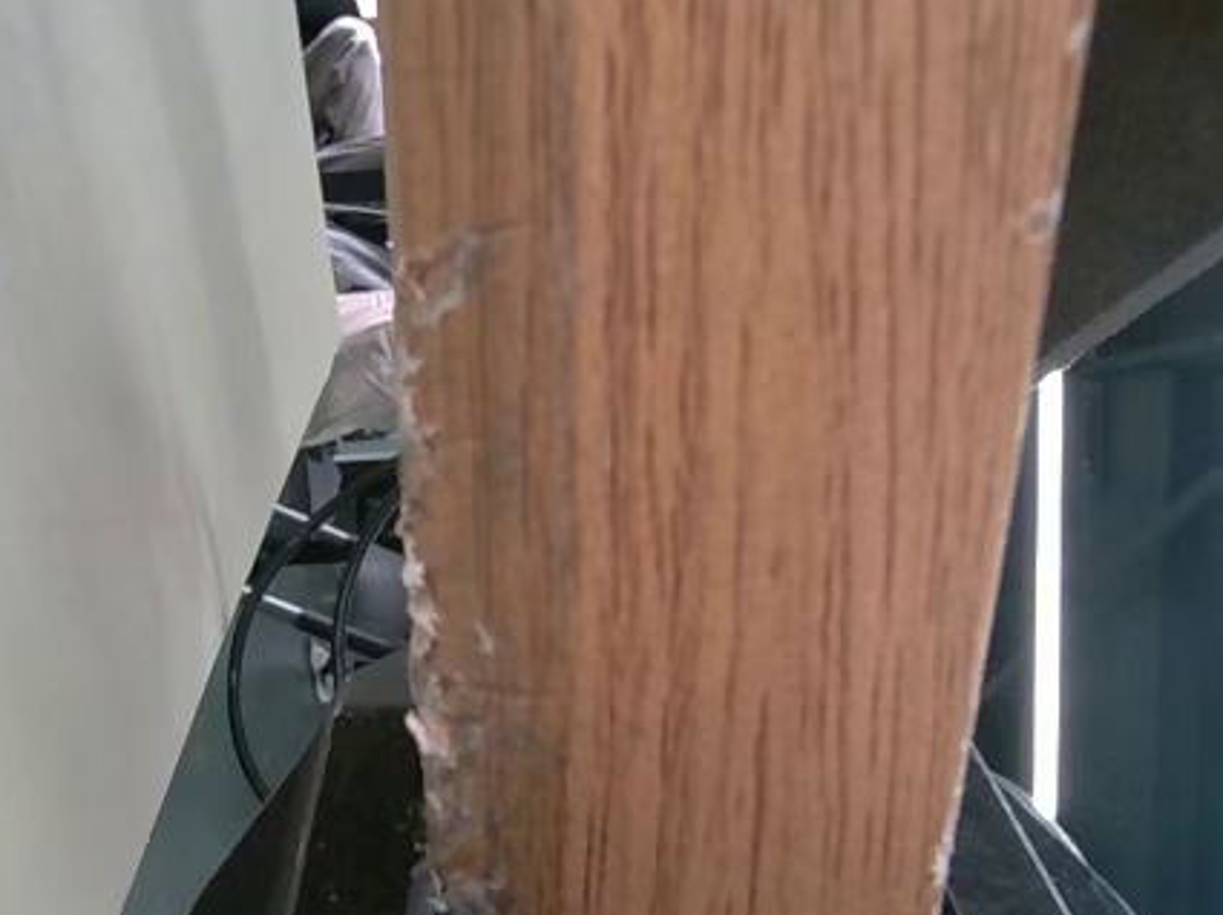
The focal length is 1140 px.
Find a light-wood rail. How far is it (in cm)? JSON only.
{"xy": [720, 559], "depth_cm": 5.3}
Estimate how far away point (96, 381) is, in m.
0.300
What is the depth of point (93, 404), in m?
0.299
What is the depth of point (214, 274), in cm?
40.5
